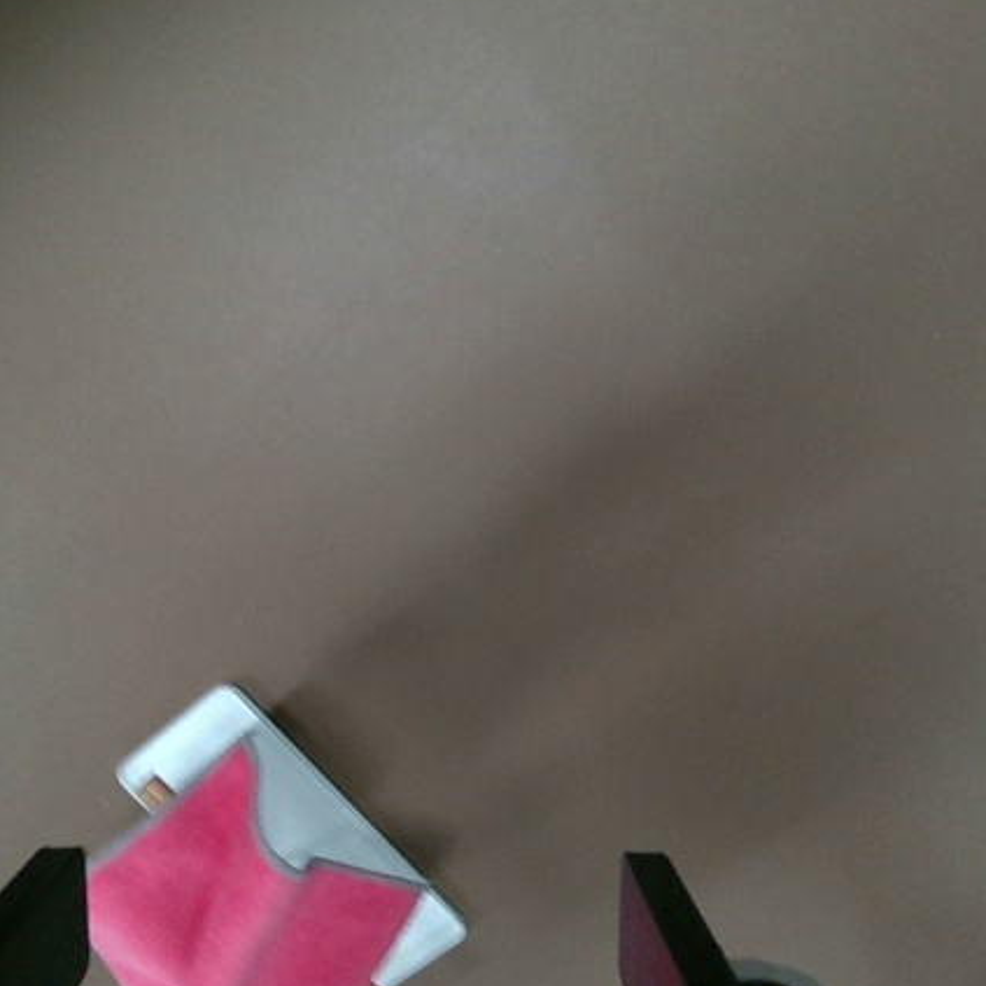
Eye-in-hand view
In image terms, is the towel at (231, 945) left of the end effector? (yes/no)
yes

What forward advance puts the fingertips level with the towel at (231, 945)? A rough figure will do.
28 cm

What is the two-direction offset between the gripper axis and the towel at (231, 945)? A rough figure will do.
left: 8 cm, down: 18 cm

